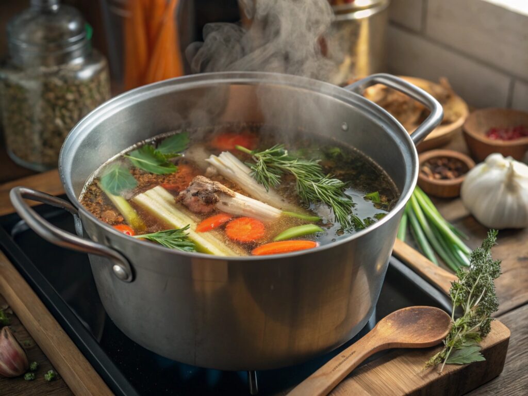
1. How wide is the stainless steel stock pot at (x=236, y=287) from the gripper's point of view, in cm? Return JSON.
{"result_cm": 26.3}
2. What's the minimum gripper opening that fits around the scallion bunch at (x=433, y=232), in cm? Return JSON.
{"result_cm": 3.3}
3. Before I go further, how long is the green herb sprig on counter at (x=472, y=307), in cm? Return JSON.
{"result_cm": 10.3}
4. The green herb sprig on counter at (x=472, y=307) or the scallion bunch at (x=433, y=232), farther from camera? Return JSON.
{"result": "scallion bunch"}
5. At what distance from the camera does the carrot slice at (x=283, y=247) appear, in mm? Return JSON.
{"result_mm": 720}
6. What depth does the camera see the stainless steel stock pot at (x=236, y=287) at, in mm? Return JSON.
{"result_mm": 627}
